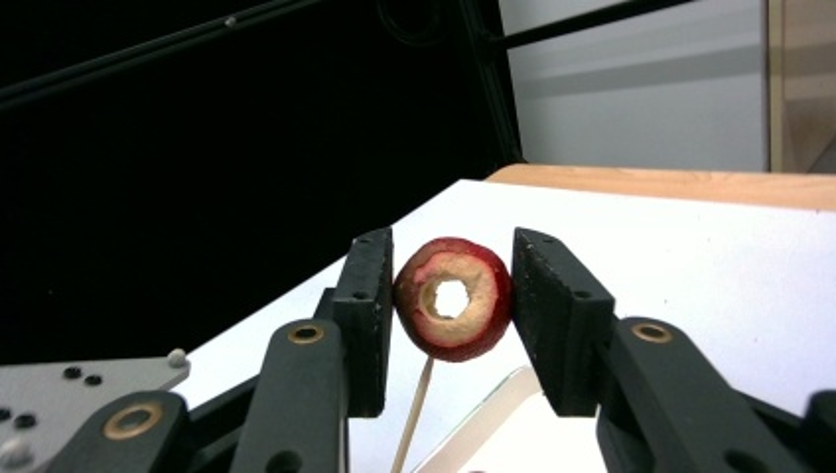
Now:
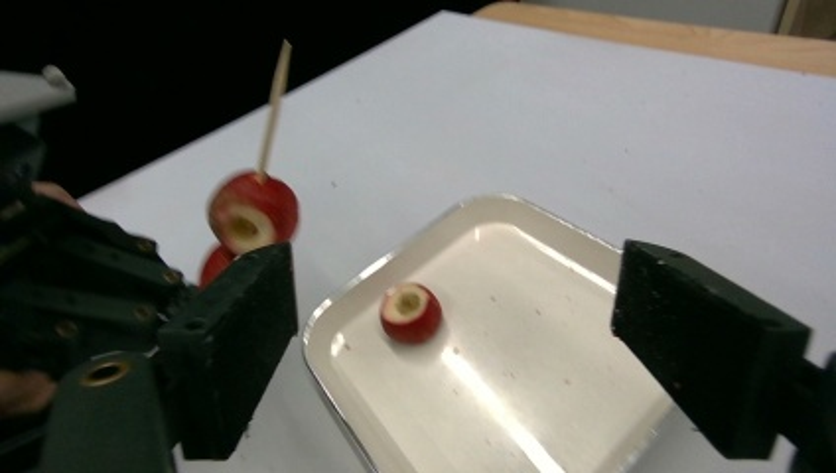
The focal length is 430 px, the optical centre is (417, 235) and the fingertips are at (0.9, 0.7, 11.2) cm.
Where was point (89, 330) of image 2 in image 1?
out of view
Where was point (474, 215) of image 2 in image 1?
[526, 385]
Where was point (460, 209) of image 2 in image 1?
[512, 380]
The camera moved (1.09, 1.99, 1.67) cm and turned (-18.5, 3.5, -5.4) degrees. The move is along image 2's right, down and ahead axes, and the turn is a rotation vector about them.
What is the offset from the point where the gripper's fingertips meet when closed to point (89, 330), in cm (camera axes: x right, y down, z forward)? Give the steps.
Match in image 1: out of view, so can't triangulate
Depth by eye ≈ 15.2 cm
Right of the camera = (x − centre x) × depth / focal length = (89 − 417) × 15.2 / 430 = -11.6 cm
Down from the camera = (y − centre y) × depth / focal length = (330 − 235) × 15.2 / 430 = 3.4 cm
Offset = (right, down, depth) − fingertips = (-11.6, 3.4, 15.2) − (0.9, 0.7, 11.2) = (-12.5, 2.7, 4.0) cm
Would closing now pinch that exact spot? no
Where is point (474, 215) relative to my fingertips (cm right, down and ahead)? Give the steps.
Match in image 1: (526, 385)
Lens distortion: small
Corrected for the turn = (526, 385) rotated by (18.5, -3.5, 5.4) degrees = (486, 247)
Parallax in y = 247 − 215 = 32 px
Pixels from centre = 247 − 235 = 12 px
Depth = (focal length × move down − pixels from centre × move ahead) / parallax = (430 × 1.99 − 12 × 1.67) / 32 = (855.7 − 20.04) / 32 = 835.66 / 32 = 26.1 cm
Right of the camera = (x − centre x) × depth / focal length = (474 − 417) × 26.1 / 430 = 3.5 cm
Down from the camera = (y − centre y) × depth / focal length = (215 − 235) × 26.1 / 430 = -1.2 cm
Offset = (right, down, depth) − fingertips = (3.5, -1.2, 26.1) − (0.9, 0.7, 11.2) = (2.6, -1.9, 14.9) cm
Would closing now pinch that exact spot? no
